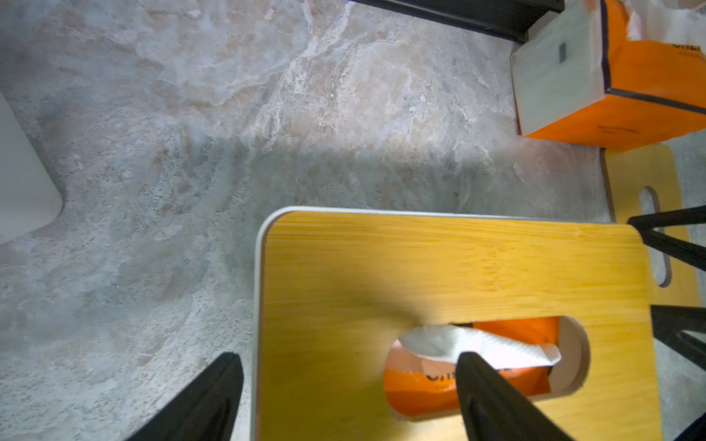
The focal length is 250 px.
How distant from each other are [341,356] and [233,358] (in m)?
0.042

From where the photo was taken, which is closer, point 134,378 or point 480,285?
point 480,285

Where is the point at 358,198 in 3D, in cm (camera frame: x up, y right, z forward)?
(2.0, 0.8, 20.3)

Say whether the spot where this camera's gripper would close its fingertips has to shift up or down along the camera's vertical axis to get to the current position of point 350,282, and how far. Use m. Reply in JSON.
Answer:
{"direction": "up", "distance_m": 0.027}

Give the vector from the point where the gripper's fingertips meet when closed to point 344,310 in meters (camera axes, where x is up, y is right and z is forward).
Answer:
(0.016, -0.002, 0.011)

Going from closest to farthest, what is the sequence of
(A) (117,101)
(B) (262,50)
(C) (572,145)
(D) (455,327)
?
(D) (455,327) < (A) (117,101) < (B) (262,50) < (C) (572,145)

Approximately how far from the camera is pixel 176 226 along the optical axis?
167 mm

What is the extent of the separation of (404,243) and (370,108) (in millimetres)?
139

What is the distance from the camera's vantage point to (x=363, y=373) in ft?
0.343

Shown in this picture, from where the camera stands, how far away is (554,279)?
0.453 feet

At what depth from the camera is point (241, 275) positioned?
17.5 centimetres

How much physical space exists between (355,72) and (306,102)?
52 millimetres

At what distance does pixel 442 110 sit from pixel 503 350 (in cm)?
19.4

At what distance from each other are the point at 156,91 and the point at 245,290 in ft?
0.471

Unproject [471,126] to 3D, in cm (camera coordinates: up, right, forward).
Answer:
(8.8, 11.8, 23.8)

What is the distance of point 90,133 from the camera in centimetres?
15.9

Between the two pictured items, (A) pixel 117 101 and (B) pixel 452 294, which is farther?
(A) pixel 117 101

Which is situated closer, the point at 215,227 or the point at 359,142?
the point at 215,227

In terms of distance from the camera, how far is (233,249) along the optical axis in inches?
6.89

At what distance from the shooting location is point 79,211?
154mm

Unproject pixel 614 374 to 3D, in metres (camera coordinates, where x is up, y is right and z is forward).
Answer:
(-0.079, 0.151, 0.139)

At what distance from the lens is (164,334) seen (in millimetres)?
160

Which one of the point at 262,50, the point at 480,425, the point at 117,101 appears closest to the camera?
the point at 480,425

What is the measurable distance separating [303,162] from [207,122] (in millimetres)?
72

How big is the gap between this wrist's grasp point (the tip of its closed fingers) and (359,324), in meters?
0.016

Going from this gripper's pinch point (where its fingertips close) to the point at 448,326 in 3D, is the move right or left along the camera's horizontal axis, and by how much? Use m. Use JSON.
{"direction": "right", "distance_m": 0.044}

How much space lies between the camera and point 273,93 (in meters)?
0.192
